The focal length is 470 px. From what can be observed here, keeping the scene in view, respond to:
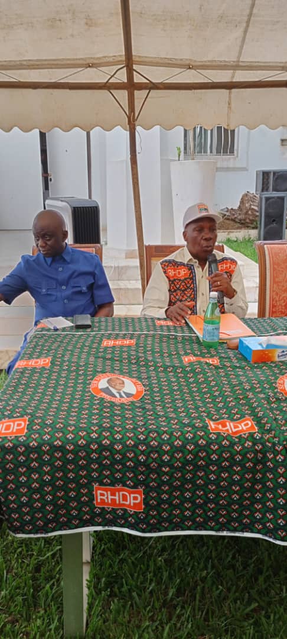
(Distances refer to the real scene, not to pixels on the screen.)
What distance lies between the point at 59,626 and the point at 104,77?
3257 millimetres

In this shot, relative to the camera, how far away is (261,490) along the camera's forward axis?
1.16 meters

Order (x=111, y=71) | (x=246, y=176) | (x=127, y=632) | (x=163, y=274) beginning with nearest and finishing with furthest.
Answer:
(x=127, y=632)
(x=163, y=274)
(x=111, y=71)
(x=246, y=176)

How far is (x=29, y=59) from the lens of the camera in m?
3.10

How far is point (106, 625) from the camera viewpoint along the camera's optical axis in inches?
58.7

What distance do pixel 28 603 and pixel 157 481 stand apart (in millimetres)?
842

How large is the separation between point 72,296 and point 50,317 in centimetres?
16

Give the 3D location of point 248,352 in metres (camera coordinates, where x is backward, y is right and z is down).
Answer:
(-1.69, 0.37, 0.12)

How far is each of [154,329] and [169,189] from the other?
6.14 m

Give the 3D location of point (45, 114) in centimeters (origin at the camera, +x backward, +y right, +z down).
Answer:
(-353, -73, -152)

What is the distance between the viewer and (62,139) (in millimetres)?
10367

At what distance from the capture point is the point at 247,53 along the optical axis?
309 cm

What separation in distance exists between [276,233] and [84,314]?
6.88m

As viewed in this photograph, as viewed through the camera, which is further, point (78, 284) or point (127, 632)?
point (78, 284)

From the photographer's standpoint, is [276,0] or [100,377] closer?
[100,377]

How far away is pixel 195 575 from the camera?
1723mm

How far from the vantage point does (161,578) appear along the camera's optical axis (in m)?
1.72

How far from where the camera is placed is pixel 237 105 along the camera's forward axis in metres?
3.56

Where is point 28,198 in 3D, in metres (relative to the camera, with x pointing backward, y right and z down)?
(-10.72, -2.61, -2.73)

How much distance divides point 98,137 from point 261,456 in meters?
8.85

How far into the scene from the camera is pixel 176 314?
7.14 ft

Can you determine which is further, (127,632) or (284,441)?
(127,632)

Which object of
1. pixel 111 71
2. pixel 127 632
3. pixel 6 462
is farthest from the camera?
pixel 111 71
